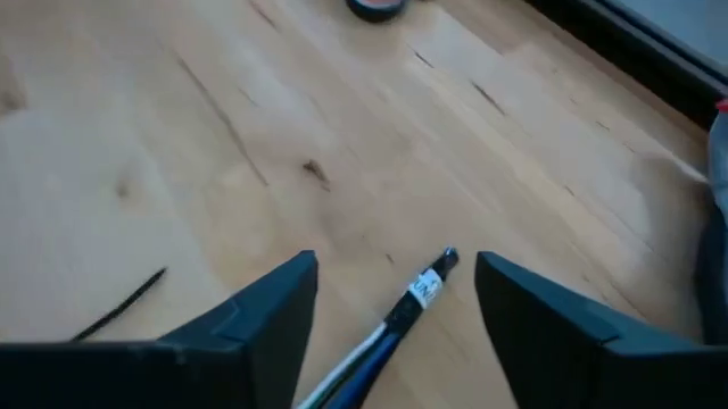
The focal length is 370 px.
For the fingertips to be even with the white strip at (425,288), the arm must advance 2 inches.
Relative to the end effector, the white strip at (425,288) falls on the right.
